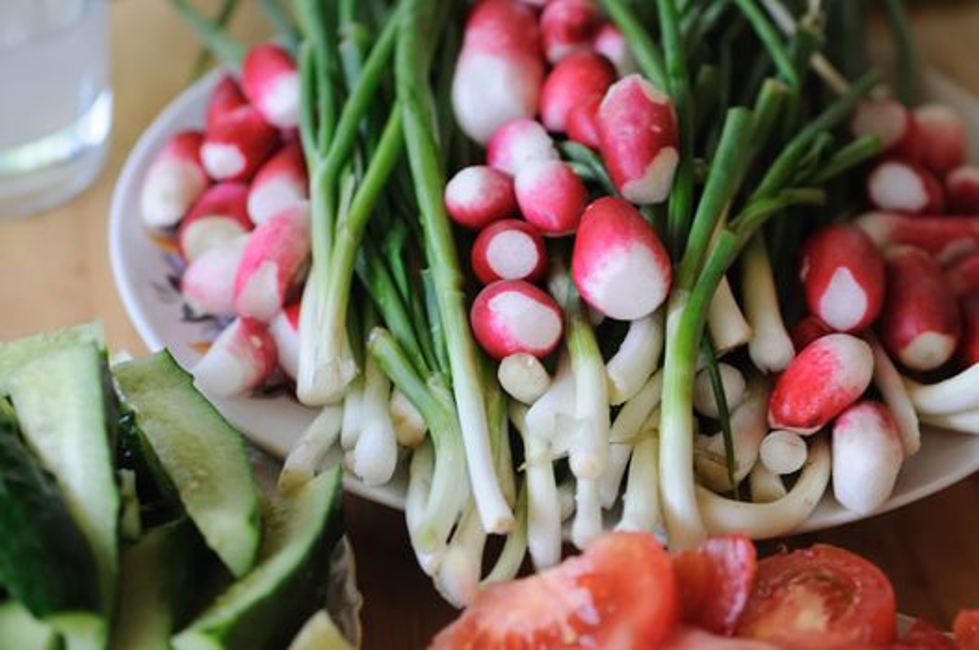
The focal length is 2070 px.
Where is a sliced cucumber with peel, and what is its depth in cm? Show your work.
Position in the image: (195, 455)
Opposite edges: (142, 359), (253, 563)
Size in pixels = √((253 - 142)² + (563 - 359)²) = 232 px
Real size ≈ 6.6 cm
Distance from the camera = focal length × real size / size in pixels = 2070 × 6.6 / 232 = 58.9 cm
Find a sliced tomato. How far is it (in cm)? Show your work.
Position in the image: (716, 582)
Opposite edges: (703, 626), (730, 535)
Size in pixels = √((730 - 703)² + (626 - 535)²) = 95 px
Real size ≈ 2.6 cm
Distance from the camera = focal length × real size / size in pixels = 2070 × 2.6 / 95 = 56.7 cm
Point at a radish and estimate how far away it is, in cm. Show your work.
Position in the image: (639, 140)
Opposite edges: (630, 75), (649, 203)
Size in pixels = √((649 - 630)² + (203 - 75)²) = 129 px
Real size ≈ 4.2 cm
Distance from the camera = focal length × real size / size in pixels = 2070 × 4.2 / 129 = 67.4 cm
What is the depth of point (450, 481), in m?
0.622
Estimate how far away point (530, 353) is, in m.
0.643
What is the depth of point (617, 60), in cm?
74.0
